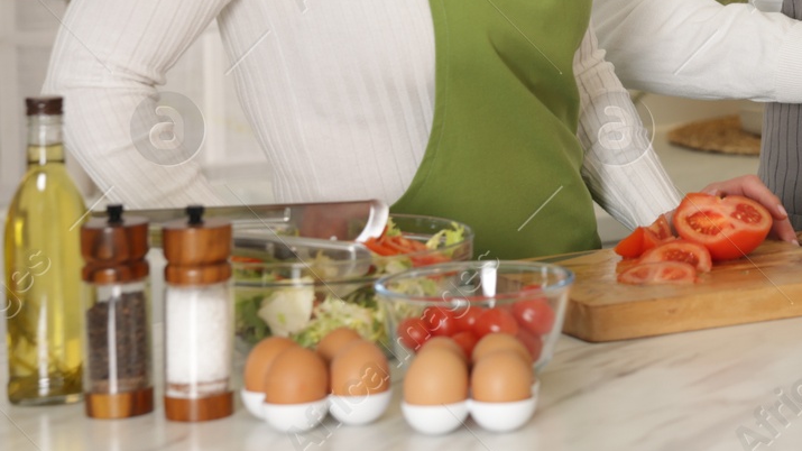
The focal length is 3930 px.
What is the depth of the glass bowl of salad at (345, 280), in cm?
326.4
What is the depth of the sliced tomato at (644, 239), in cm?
358.1
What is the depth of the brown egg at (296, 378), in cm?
318.3
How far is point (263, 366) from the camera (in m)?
3.205
